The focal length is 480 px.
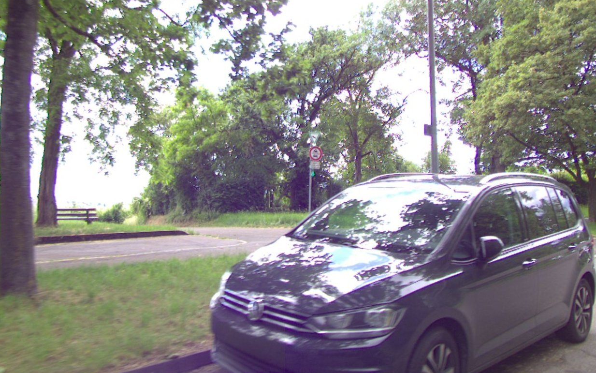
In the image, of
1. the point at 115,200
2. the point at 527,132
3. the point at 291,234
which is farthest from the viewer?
the point at 115,200

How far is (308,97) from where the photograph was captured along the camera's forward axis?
29085 mm

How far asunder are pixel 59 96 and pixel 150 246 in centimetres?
675

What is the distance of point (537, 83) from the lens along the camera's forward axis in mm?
16709

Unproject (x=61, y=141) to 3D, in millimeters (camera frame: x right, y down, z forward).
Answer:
(-7935, -1440, 15374)

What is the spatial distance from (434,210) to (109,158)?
14755 millimetres

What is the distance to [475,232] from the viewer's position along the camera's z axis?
372 cm

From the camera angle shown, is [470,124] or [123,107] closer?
[123,107]

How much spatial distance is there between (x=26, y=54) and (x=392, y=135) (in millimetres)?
31821

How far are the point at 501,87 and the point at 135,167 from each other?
13.5 metres

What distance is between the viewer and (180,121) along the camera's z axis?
27.3 m

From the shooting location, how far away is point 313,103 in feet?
95.8

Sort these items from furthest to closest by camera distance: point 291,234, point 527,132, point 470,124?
point 527,132
point 470,124
point 291,234

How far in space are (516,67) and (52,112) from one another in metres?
16.3

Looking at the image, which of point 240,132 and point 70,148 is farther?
point 240,132

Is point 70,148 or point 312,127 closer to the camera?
point 70,148

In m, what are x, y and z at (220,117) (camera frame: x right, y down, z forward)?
(-4.87, -4.16, 29.67)

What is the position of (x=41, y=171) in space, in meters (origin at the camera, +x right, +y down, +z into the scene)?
(-9.10, -0.52, 16.21)

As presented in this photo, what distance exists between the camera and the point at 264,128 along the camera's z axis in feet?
92.0

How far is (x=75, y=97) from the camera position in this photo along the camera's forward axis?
50.6ft

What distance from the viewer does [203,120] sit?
2952 cm

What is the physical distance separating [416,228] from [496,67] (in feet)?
56.6

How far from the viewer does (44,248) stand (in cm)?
1216
